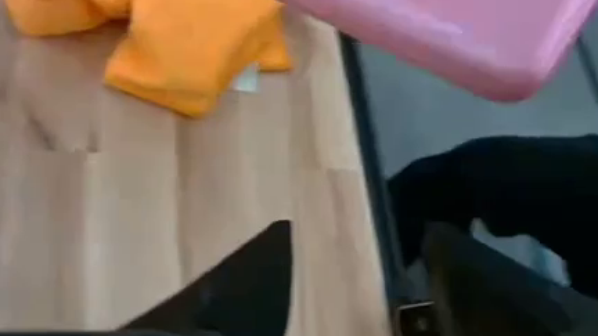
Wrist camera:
Of the two, pixel x=478, y=42 and pixel x=251, y=194, which one is farther back? Answer: Of pixel x=478, y=42 and pixel x=251, y=194, the camera is farther from pixel x=251, y=194.
Of the two, pixel x=392, y=239 and pixel x=54, y=83, which one is farther back? Answer: Of pixel x=392, y=239 and pixel x=54, y=83, the camera is farther from pixel x=392, y=239.
Of the two, pixel x=2, y=80 and pixel x=233, y=266, which one is farther back? Answer: Of pixel x=2, y=80 and pixel x=233, y=266, the camera is farther from pixel x=2, y=80.
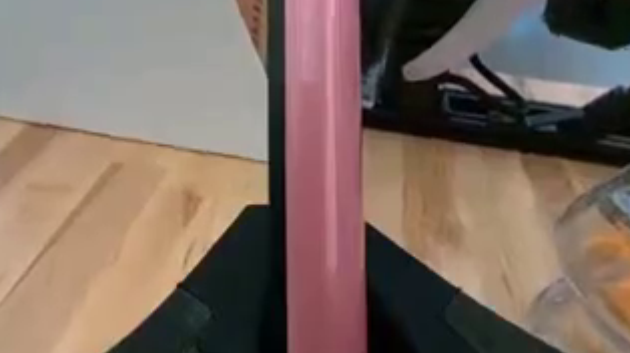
Of the two, pixel x=257, y=251 and pixel x=147, y=109, which one is farther back? Answer: Of pixel x=257, y=251 and pixel x=147, y=109, the camera is farther from pixel x=147, y=109.
Of the two, pixel x=518, y=297 and pixel x=47, y=153, which one is farther back? Answer: Of pixel x=518, y=297 and pixel x=47, y=153, the camera is farther from pixel x=47, y=153.
Of the two, pixel x=193, y=191 and pixel x=522, y=73, which one is farther back? Answer: Of pixel x=193, y=191 and pixel x=522, y=73, the camera is farther from pixel x=522, y=73.
